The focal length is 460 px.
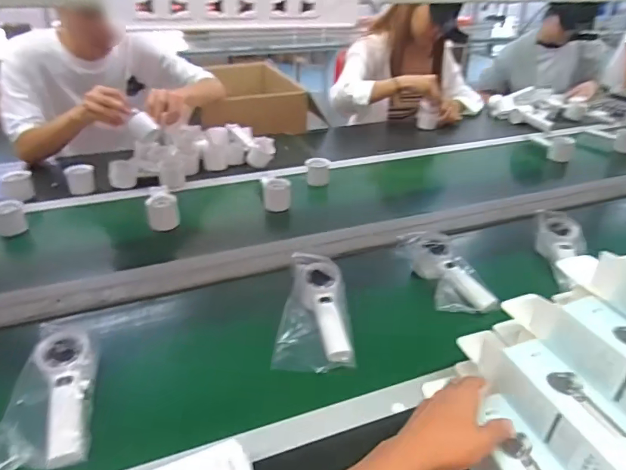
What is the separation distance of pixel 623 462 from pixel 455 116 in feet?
4.579

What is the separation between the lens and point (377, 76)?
5.704ft

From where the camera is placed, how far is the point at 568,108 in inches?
68.82

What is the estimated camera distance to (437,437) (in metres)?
0.396

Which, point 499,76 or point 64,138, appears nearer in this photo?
point 64,138

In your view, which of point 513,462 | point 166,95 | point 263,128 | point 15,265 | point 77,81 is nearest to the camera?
point 513,462

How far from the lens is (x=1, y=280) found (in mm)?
1021

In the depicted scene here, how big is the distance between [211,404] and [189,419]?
3.9 cm

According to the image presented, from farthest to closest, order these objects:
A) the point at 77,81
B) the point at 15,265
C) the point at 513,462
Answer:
the point at 77,81 > the point at 15,265 > the point at 513,462

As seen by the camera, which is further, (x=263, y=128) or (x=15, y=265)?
(x=263, y=128)

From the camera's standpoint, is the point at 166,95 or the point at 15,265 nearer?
the point at 15,265

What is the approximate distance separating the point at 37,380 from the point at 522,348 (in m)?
0.562

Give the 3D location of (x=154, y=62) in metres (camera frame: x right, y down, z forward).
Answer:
(-0.484, -0.526, 1.395)

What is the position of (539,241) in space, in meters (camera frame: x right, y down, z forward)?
(0.433, 0.013, 0.877)

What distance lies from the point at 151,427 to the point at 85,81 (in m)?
1.070

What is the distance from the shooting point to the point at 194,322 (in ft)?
2.467

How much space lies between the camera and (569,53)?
7.217 feet

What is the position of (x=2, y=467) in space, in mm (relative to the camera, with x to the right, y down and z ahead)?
(-329, 246, 484)

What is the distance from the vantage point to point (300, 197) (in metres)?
1.164

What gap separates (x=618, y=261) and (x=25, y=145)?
1.318 m

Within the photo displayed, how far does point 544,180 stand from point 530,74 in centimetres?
74.6

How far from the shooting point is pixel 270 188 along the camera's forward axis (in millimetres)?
1008

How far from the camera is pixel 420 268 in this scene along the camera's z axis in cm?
80.1
